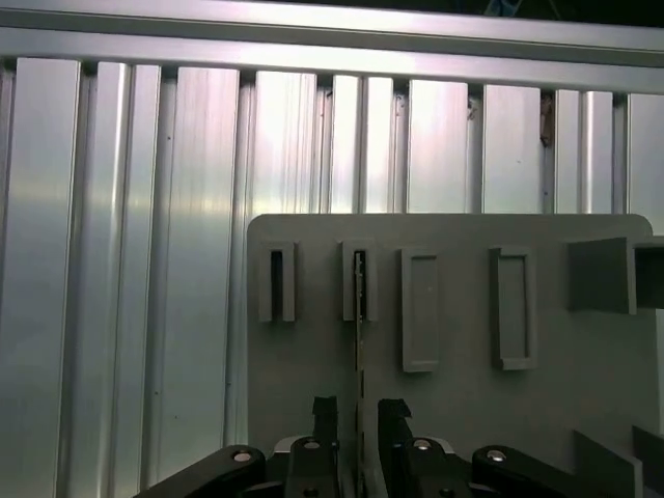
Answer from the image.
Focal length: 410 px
Prompt: Where along the depth axis is the spot at (277, 298), counting from the camera, in inches?
Response: 7.2 inches.

Prompt: What depth would a depth sensor at the camera report for the spot at (70, 251), in inches?
Response: 8.0 inches.

Prompt: distance from the spot at (245, 310) to the spot at (131, 443), in inches?
Response: 3.4 inches.

